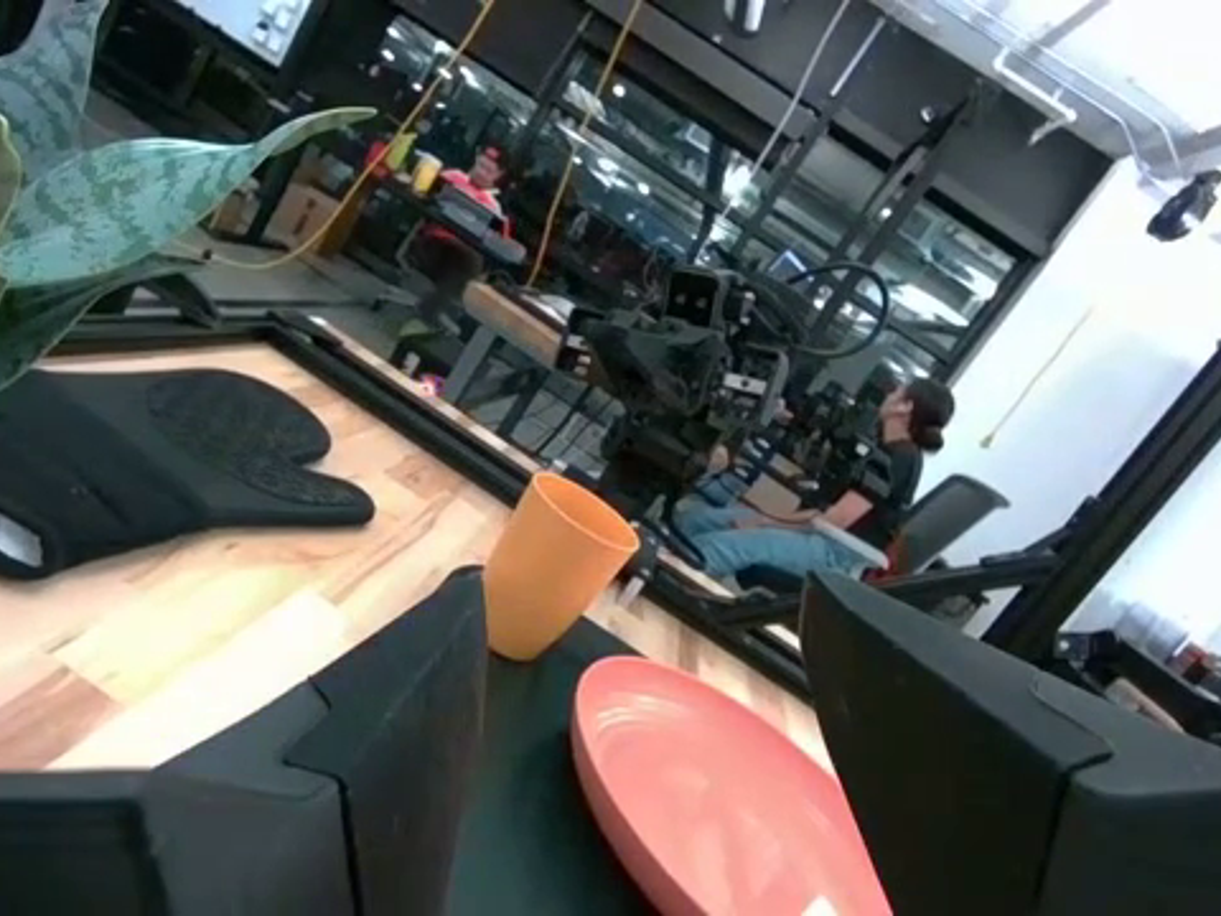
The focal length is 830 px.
Width-wise, the small orange-yellow cup at (565, 545) comes in at 6.8 centimetres.
The photo places the small orange-yellow cup at (565, 545) at a depth of 49.0 centimetres.
The estimate for the length of the small orange-yellow cup at (565, 545) is 12.3 centimetres.
